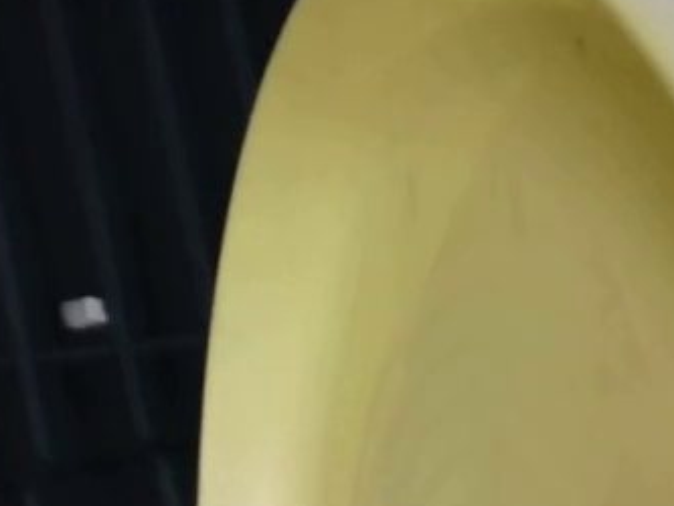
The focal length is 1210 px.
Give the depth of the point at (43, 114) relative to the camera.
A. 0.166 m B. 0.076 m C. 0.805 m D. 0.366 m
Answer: D.
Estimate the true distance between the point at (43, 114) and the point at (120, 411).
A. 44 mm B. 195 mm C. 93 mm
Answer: C.
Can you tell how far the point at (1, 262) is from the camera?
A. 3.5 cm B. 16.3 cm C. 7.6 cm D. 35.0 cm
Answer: D.
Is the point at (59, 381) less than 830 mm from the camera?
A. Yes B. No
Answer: A.
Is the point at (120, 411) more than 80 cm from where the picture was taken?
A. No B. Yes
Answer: A.
